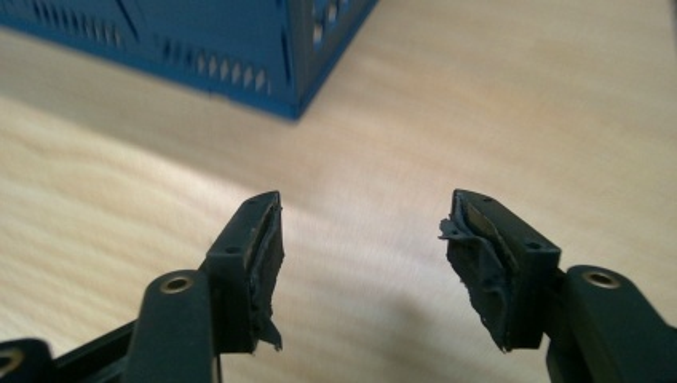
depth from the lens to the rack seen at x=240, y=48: 5.8 inches
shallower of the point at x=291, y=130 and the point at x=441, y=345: The point at x=441, y=345
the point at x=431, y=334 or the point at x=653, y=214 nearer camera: The point at x=431, y=334
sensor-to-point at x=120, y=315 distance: 4.6 inches
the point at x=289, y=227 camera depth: 5.4 inches
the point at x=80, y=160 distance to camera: 6.0 inches
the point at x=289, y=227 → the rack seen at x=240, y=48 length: 3.1 inches
